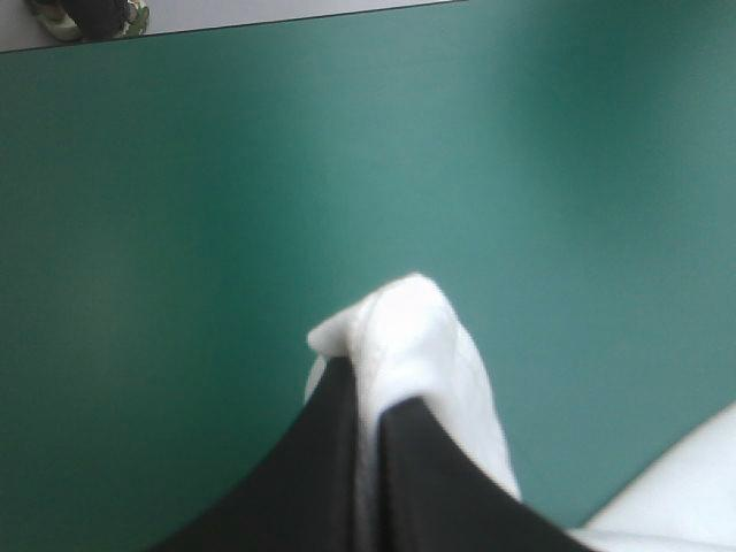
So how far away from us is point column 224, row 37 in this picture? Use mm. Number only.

383

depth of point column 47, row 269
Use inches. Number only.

11.8

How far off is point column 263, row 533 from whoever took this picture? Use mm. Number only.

61

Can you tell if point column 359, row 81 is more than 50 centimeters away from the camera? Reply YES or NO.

NO.

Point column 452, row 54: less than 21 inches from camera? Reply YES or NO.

YES.

